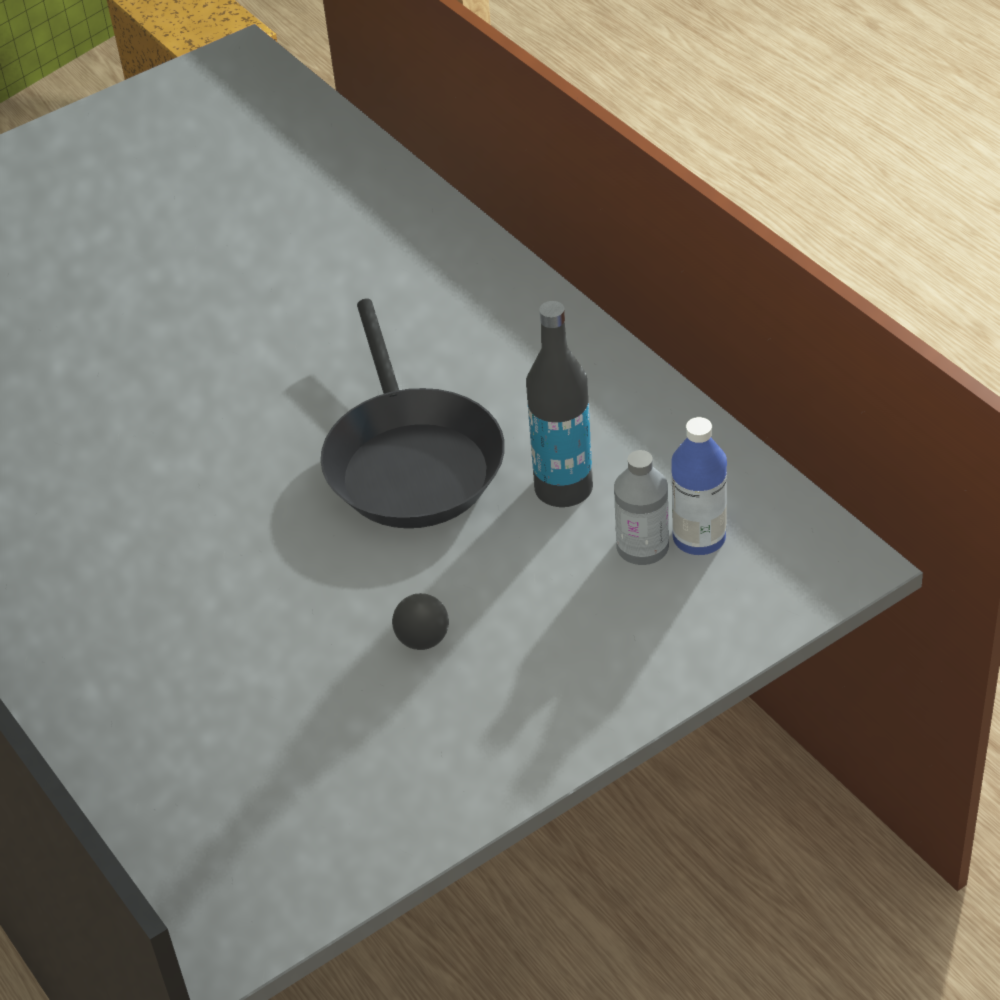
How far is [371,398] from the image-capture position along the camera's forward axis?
9.446 ft

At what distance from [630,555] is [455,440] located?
0.321 metres

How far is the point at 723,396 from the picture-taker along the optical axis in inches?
124.53

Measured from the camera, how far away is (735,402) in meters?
3.142

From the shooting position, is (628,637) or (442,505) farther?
(442,505)

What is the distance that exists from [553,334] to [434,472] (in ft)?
1.054

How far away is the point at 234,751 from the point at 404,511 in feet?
1.379

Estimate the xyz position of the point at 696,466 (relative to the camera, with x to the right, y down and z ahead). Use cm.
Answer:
(23.6, -4.0, 260.3)

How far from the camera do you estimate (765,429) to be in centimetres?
310.5

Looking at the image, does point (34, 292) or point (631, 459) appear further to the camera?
point (34, 292)

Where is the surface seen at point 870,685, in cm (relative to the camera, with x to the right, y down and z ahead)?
(54.7, 27.4, 319.9)

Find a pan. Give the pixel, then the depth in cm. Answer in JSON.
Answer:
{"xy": [410, 448], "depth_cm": 286.6}

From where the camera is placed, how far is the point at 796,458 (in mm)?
3070

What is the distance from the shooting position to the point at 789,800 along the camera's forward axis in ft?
11.193

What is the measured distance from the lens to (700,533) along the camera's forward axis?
2674 millimetres

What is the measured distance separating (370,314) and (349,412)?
0.171m

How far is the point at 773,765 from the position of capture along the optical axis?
3462mm

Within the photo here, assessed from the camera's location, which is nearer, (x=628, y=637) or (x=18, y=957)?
(x=628, y=637)
